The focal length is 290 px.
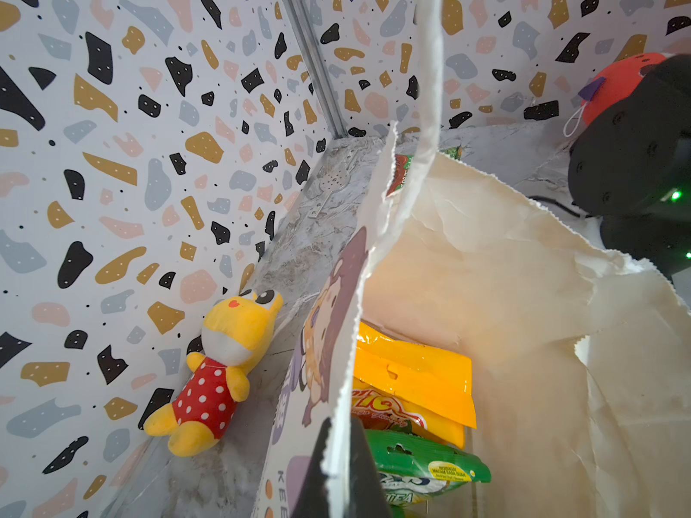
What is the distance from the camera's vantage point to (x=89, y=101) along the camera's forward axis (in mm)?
338

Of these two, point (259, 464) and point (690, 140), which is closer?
point (690, 140)

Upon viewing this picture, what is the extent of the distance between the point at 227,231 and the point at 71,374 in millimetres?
271

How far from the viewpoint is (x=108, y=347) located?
368 mm

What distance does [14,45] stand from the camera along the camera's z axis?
28.8 cm

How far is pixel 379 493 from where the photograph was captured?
61mm

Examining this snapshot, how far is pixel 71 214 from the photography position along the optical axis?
330mm

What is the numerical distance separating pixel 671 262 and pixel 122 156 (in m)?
0.544

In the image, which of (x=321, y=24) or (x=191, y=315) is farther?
(x=321, y=24)

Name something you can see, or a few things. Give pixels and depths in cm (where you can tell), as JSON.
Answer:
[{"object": "yellow plush toy", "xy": [216, 371], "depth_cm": 35.6}, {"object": "paper bag", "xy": [520, 313]}]

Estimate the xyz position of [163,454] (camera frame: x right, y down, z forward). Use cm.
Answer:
(-24.7, 24.7, 38.0)

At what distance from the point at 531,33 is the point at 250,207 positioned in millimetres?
561

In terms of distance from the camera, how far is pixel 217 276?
501mm

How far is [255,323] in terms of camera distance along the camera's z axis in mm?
373

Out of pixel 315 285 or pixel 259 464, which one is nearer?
pixel 259 464

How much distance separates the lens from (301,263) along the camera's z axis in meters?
0.507

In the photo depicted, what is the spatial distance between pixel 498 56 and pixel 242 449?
0.720 m

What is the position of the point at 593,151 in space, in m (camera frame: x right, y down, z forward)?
(0.141, -0.057, 0.167)
